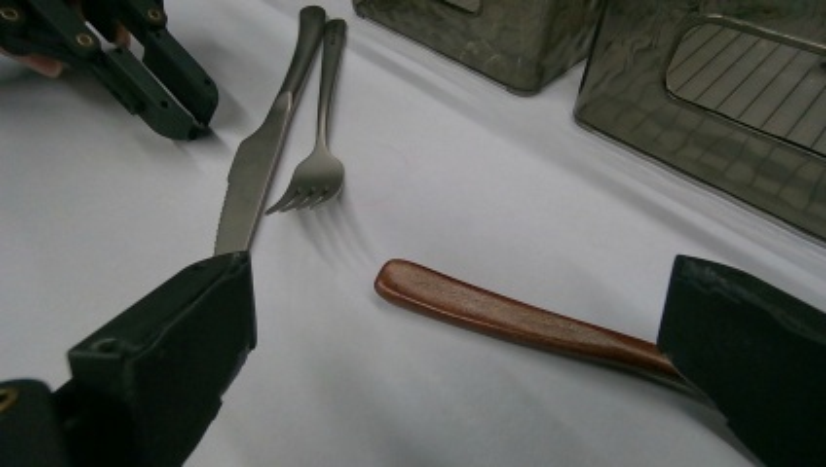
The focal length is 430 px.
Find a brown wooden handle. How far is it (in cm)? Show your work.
Location: (412, 287)
Edges: (528, 345), (540, 310)
Size in pixels = sqrt((540 - 528)**2 + (345 - 310)**2) = 37 px
Actual size ~ 1.2 cm
Distance from the camera = focal length * actual size / size in pixels = 430 * 1.2 / 37 = 13.9 cm
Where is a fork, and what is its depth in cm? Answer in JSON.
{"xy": [316, 181], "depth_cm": 18.3}
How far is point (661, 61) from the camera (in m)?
0.160
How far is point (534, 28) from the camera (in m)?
0.194
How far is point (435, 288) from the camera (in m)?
0.145
